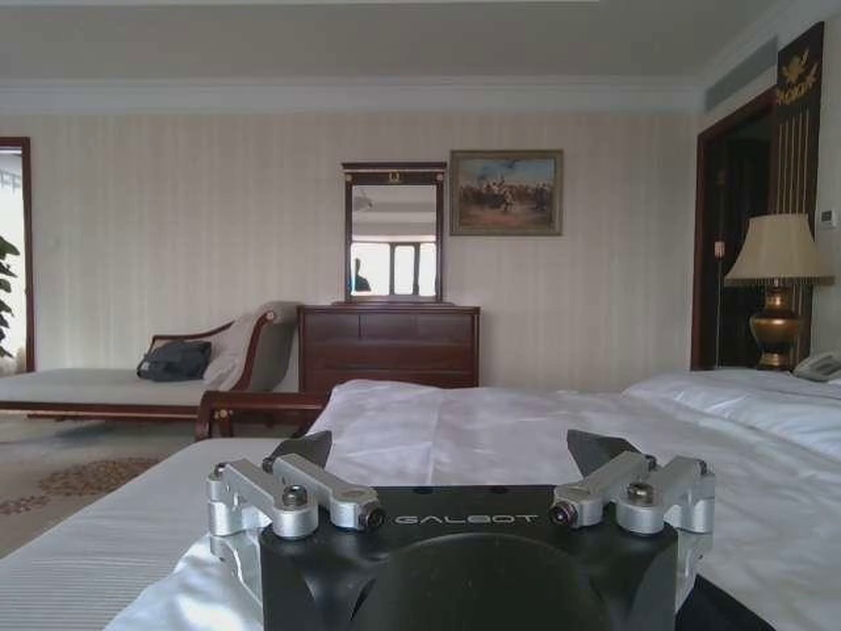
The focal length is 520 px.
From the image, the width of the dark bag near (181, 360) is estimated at 0.255 m.
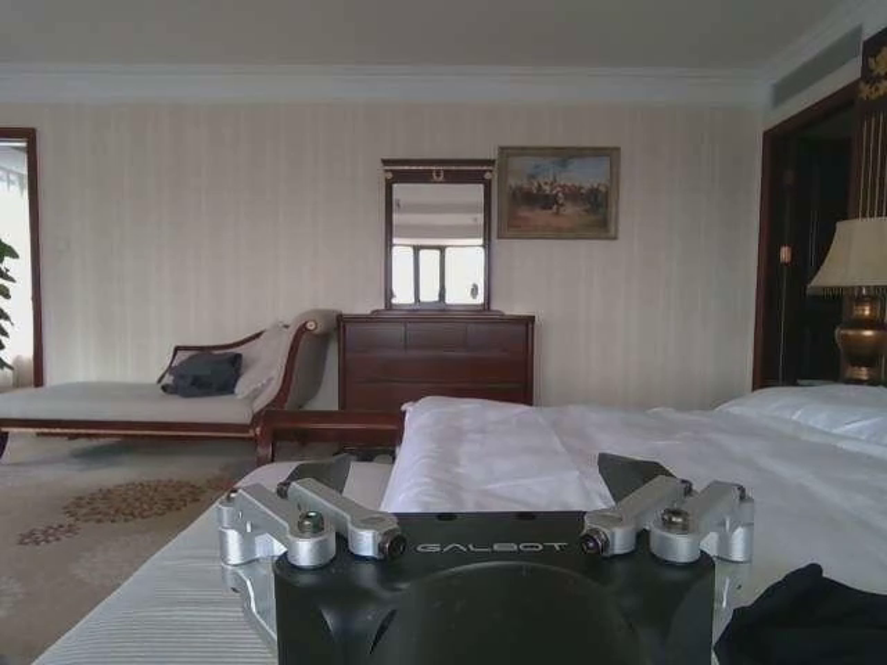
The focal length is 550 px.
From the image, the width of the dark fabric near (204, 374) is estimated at 0.258 m.
